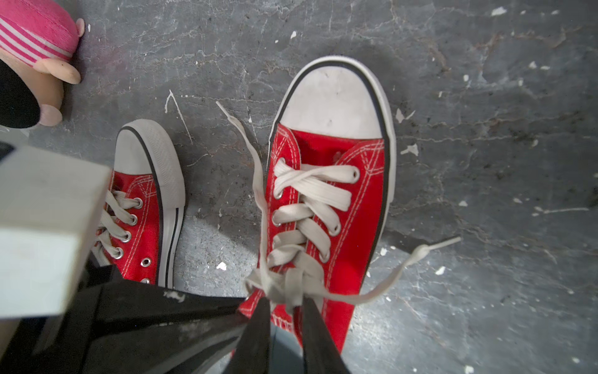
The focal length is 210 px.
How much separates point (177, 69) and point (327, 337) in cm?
27.5

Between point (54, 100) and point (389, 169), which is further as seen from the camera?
point (54, 100)

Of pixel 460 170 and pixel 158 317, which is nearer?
pixel 158 317

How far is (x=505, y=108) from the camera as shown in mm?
131

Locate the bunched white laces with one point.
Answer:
[291,284]

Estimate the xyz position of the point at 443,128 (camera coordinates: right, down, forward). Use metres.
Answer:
(0.106, -0.037, 0.143)

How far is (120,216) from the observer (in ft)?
0.647

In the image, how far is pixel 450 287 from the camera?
5.65 inches

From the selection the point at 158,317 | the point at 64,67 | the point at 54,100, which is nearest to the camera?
the point at 158,317

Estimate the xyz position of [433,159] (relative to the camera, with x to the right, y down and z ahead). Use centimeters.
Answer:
(10.1, -1.8, 14.6)

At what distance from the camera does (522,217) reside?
0.129m

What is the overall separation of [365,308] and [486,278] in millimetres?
82

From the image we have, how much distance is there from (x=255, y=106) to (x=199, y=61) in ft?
0.288

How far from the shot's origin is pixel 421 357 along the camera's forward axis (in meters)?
0.151

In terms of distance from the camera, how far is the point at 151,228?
204 mm

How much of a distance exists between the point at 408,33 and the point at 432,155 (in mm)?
83

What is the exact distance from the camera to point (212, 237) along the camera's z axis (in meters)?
0.223

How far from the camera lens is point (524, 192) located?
0.420ft
